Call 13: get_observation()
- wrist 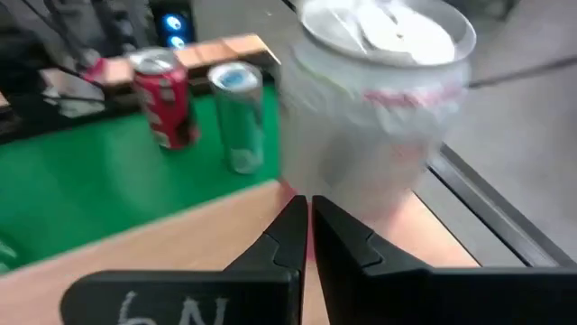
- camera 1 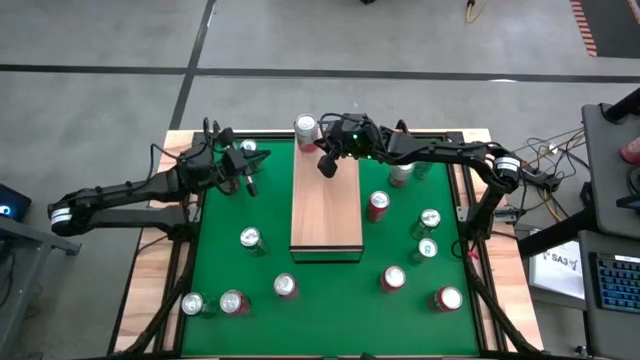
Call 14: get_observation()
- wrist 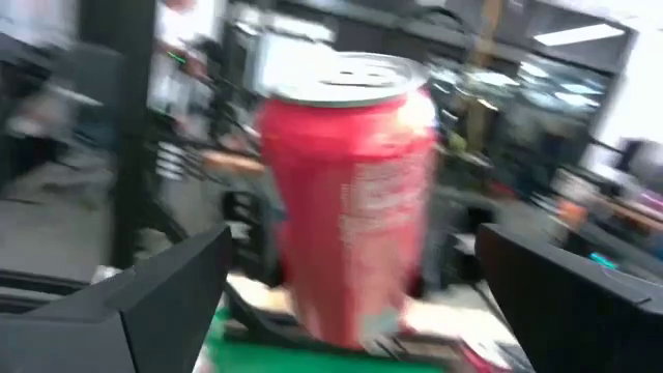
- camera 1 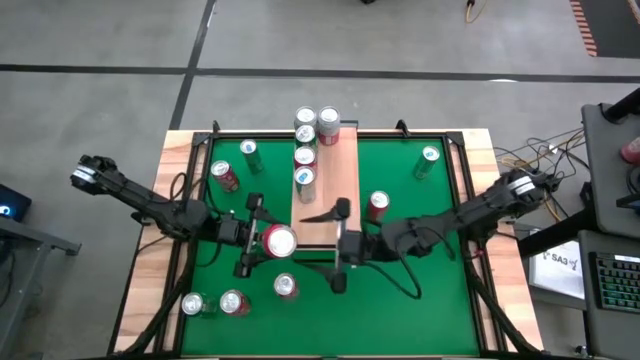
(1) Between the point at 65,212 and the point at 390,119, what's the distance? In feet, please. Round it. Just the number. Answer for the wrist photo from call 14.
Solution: 9
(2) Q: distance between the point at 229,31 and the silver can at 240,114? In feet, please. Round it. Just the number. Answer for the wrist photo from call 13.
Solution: 8
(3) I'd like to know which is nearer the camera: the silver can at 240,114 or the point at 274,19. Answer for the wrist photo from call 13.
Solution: silver can at 240,114
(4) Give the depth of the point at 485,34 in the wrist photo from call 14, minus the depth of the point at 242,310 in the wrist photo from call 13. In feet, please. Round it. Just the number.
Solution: 12
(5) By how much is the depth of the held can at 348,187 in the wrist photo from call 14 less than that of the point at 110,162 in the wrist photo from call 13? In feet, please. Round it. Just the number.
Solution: 1
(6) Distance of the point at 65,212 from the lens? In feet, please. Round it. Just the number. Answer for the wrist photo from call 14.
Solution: 7
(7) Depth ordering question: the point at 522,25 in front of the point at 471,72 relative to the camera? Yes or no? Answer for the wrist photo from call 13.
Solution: No
